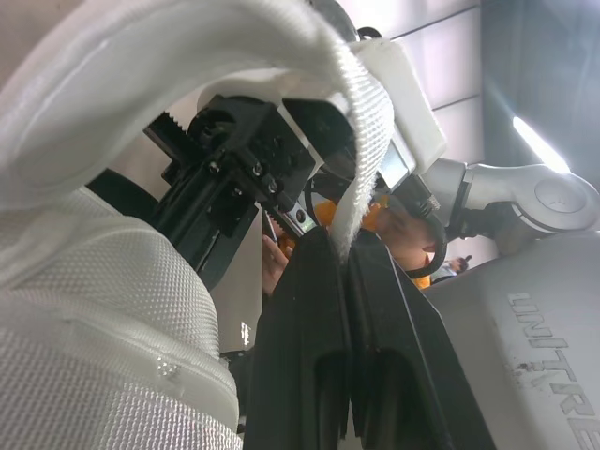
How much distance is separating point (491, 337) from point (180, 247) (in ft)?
0.836

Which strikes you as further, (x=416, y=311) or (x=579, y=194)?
(x=579, y=194)

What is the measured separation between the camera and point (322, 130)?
0.463 ft

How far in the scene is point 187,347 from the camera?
10.0 cm

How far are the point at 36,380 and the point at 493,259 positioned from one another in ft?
1.152

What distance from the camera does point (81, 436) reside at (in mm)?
72

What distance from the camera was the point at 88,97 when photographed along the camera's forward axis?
0.067m

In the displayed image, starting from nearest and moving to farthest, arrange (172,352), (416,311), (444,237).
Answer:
(416,311), (172,352), (444,237)

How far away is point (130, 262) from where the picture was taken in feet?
0.326

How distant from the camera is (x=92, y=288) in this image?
86mm

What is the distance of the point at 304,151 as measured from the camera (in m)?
0.156

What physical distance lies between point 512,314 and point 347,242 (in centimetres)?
26.8

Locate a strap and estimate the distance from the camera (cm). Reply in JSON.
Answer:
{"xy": [365, 132], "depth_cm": 7.7}

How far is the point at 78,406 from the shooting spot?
0.074 meters

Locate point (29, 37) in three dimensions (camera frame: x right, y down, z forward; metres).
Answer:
(-0.123, -0.083, 0.164)

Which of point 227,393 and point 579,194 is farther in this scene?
point 579,194

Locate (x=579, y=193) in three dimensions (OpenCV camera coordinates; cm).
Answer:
(24.6, -2.5, 32.6)

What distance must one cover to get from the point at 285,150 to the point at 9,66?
118 mm
